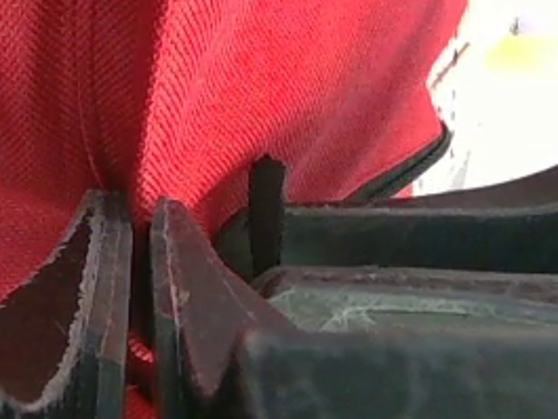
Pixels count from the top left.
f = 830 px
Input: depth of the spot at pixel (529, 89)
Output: ~74 centimetres.
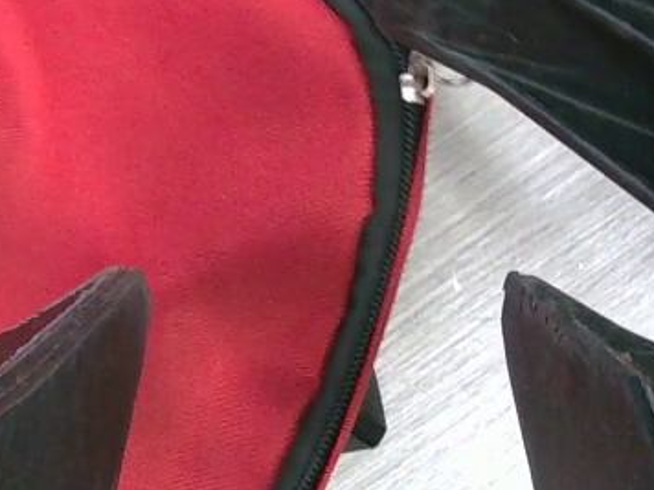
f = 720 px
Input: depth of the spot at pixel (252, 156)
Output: ~18 centimetres.
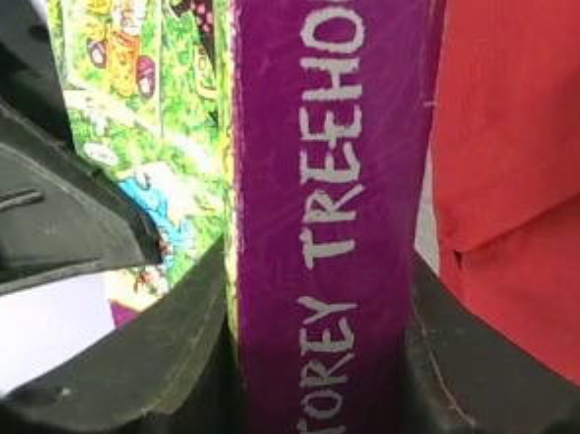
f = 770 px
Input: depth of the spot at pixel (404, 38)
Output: ~8 centimetres.
